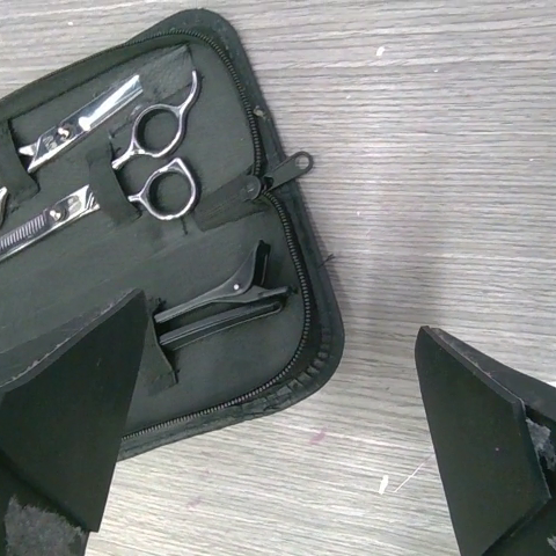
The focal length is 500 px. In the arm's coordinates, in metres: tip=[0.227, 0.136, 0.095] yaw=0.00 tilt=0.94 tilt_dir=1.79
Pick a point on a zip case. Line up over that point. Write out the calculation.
Zip case: at (221, 261)
Where the gripper would land: (313, 326)
Gap right in the picture ≈ -0.049 m
Gap up in the picture ≈ 0.028 m
Picture right, in the arm's axes = (cos(yaw), sin(yaw)) = (cos(0.00), sin(0.00)) = (1.000, 0.000)
Picture up, in the arm's axes = (-sin(yaw), cos(yaw)) = (0.000, 1.000)
Move = gap right × picture right + gap up × picture up = -0.049 × (1.000, 0.000) + 0.028 × (0.000, 1.000) = (-0.049, 0.028) m
New position = tip + move = (0.227, 0.136) + (-0.049, 0.028) = (0.178, 0.164) m
Distance to move = √((-0.049)² + 0.028²) = 0.056 m
Lined up before the move (within 0.02 m)? 0.056 ≥ 0.02, so no
